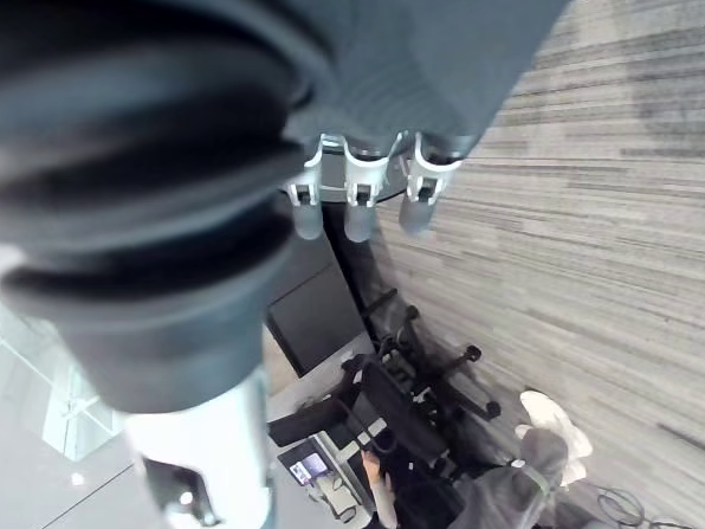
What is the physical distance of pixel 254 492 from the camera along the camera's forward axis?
11.3cm

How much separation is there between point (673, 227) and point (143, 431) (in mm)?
801

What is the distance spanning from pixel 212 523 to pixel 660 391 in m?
1.04

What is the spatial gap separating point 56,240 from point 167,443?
0.221 ft

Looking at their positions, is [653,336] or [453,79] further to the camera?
[653,336]

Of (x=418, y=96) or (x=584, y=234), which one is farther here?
(x=584, y=234)

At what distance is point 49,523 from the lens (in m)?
1.40

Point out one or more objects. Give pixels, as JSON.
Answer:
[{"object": "office chair", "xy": [420, 389]}, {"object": "seated person", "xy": [503, 496]}]

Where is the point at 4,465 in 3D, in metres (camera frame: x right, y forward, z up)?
(-1.344, 1.323, -0.776)

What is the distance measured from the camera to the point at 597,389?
94.8cm

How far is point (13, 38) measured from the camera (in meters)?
0.03

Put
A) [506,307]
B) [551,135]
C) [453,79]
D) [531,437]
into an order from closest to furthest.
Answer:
[453,79]
[551,135]
[506,307]
[531,437]

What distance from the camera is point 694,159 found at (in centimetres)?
53.4

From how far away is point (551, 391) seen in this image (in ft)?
3.60

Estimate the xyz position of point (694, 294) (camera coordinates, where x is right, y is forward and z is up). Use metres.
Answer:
(0.619, 0.642, -0.054)

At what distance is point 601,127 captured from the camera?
61.2cm

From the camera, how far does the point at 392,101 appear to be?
55 millimetres

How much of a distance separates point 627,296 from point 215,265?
3.006 ft
